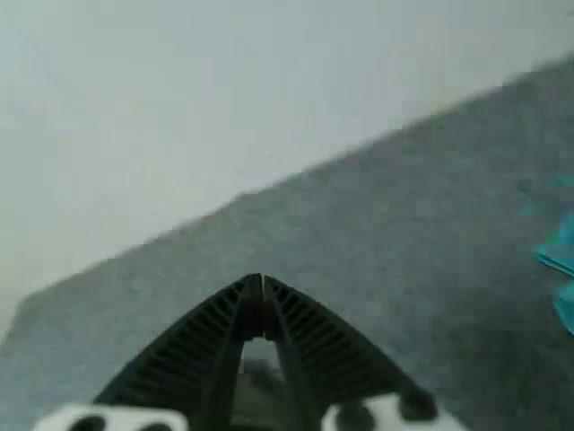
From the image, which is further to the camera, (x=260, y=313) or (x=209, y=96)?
(x=209, y=96)

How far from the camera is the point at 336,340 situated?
0.327ft

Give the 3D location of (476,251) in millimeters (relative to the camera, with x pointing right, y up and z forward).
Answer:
(183, -34, 389)

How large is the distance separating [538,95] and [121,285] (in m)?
0.62

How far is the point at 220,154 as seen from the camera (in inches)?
21.71

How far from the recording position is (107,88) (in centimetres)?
46.7

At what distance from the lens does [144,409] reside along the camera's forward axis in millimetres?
77

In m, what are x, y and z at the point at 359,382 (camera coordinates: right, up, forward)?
(0.015, -0.034, 0.084)

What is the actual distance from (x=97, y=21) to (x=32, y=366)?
1.527 feet

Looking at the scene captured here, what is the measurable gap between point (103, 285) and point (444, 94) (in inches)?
22.44

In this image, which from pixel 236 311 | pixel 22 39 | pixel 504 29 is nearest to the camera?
pixel 236 311

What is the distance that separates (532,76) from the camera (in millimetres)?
529

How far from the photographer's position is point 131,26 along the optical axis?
0.43 m

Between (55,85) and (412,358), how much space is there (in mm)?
466

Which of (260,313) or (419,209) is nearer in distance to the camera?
(260,313)

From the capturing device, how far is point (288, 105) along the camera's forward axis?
0.52 m

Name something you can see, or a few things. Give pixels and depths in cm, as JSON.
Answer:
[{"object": "teal shirt", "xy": [562, 267], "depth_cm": 34.2}]

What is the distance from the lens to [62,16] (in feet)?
1.35
